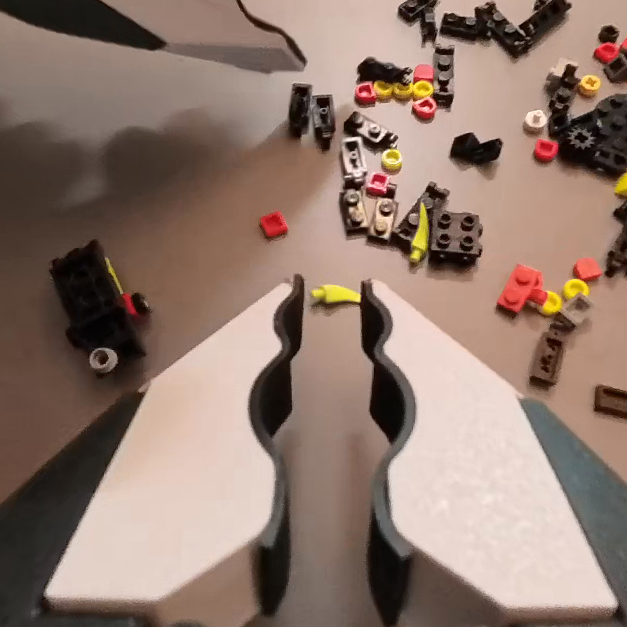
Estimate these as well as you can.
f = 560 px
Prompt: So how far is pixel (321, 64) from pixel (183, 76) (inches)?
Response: 2 in

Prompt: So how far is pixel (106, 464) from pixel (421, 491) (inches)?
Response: 2 in

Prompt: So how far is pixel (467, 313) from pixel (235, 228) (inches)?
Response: 3 in

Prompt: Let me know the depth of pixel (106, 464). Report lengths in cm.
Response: 8 cm

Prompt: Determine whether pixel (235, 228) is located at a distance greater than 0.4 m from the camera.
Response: no

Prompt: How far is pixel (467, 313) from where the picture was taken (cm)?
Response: 19 cm

